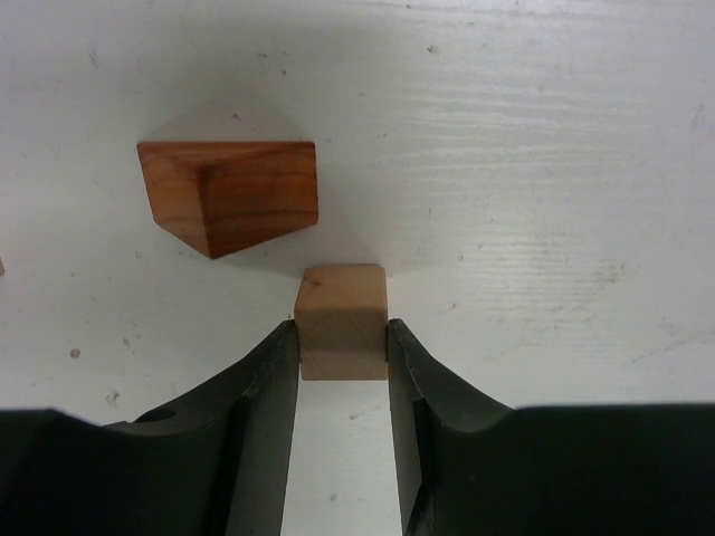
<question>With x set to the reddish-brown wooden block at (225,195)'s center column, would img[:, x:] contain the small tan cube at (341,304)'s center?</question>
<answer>yes</answer>
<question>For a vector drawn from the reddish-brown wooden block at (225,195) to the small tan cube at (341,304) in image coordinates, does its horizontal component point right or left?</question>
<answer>right</answer>
